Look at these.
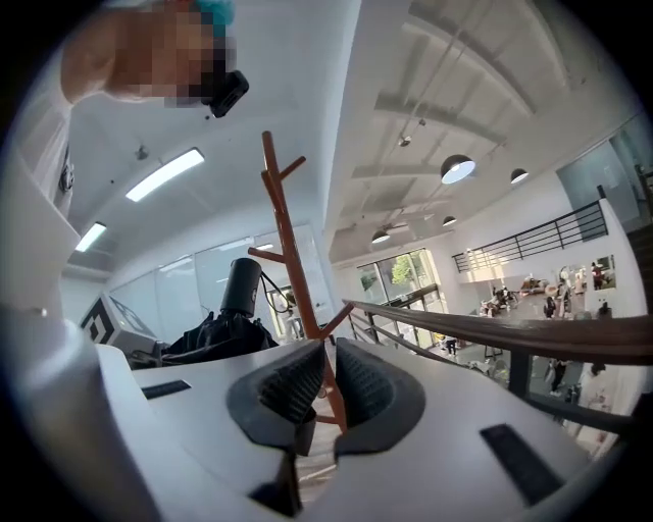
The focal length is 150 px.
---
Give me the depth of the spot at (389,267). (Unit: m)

5.85 meters

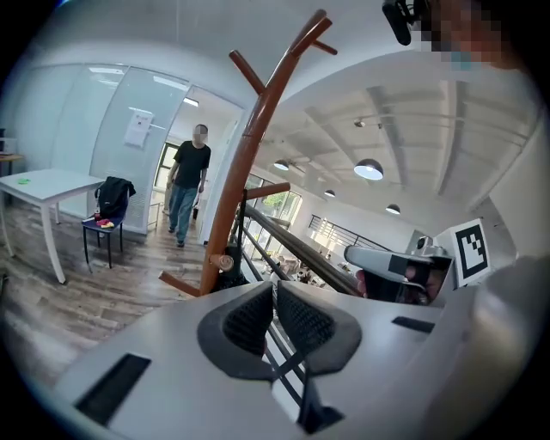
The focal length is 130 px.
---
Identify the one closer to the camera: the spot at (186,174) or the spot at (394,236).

the spot at (186,174)

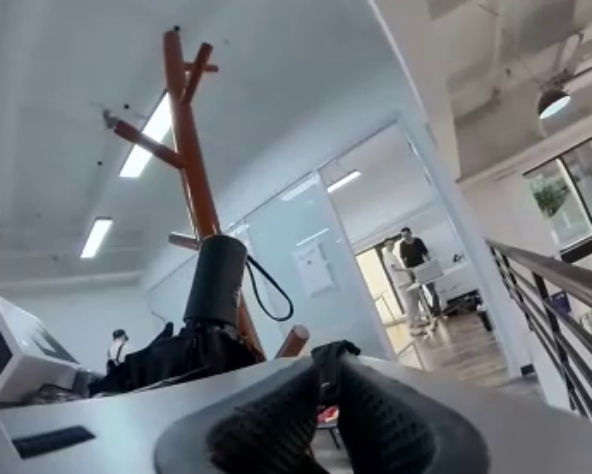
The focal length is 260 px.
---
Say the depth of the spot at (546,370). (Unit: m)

1.20 meters

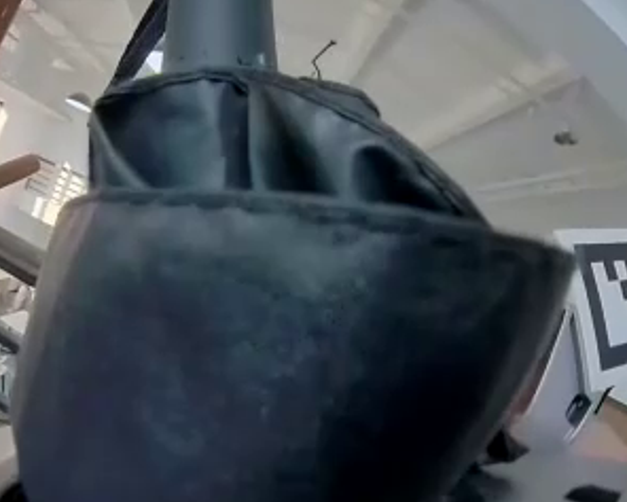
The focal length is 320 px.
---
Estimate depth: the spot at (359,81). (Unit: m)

4.33 meters

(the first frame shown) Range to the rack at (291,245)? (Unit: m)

0.32 meters

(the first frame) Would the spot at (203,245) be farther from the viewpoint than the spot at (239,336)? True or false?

true

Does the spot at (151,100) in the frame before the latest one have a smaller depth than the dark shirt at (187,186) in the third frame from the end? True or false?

false

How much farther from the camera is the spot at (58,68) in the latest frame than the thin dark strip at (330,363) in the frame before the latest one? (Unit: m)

1.88 meters

